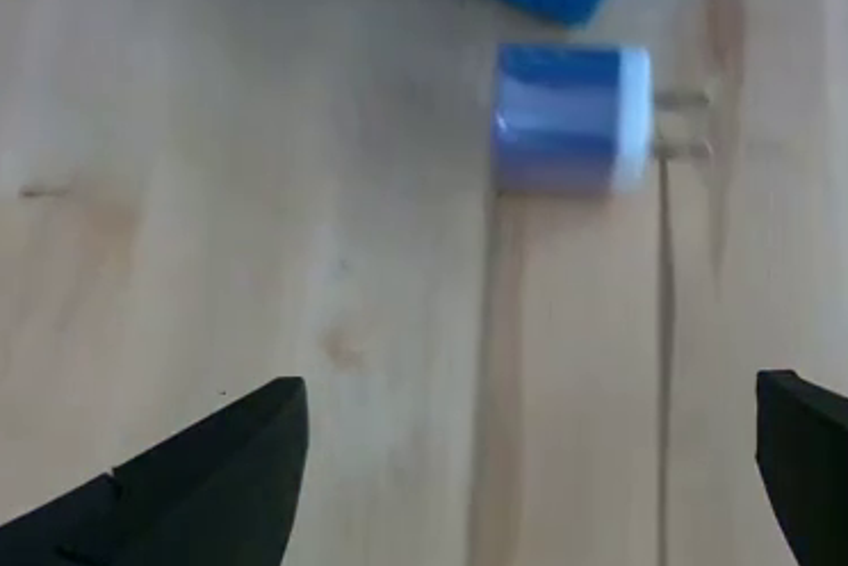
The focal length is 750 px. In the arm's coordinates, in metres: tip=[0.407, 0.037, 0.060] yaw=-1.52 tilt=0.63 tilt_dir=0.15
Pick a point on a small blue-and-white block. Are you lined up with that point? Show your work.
Small blue-and-white block: pixel (573, 112)
Spot straight below the gripper: (543, 444)
Gap right in the image: about 0.007 m
Gap up in the image: about 0.069 m
Image right, in the arm's axes = (cos(yaw), sin(yaw)) = (cos(-1.52), sin(-1.52)) = (0.051, -0.999)
Image up, in the arm's axes = (-sin(yaw), cos(yaw)) = (0.999, 0.051)
Move = gap right * image right + gap up * image up = 0.007 * (0.051, -0.999) + 0.069 * (0.999, 0.051) = (0.069, -0.003) m
New position = tip + move = (0.407, 0.037) + (0.069, -0.003) = (0.476, 0.034) m
Length of the move = sqrt(0.069^2 + (-0.003)^2) = 0.069 m
Lined up (within 0.02 m)? 0.069 >= 0.02, so no
